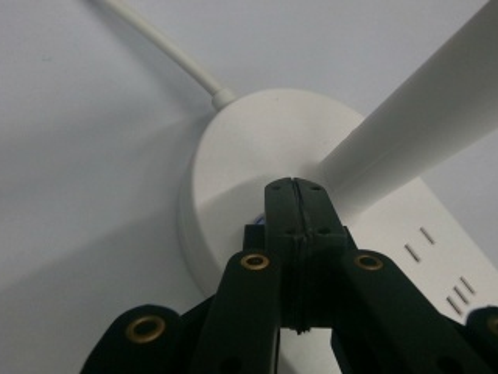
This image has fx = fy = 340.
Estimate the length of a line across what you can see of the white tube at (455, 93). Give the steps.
Real size ≈ 2.1 cm
Opposite edges: (432, 55), (482, 136)
Size in the image = √((482 - 432)² + (136 - 55)²) = 95 px
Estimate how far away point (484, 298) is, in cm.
13.4
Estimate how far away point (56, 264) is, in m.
0.108
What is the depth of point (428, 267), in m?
0.129
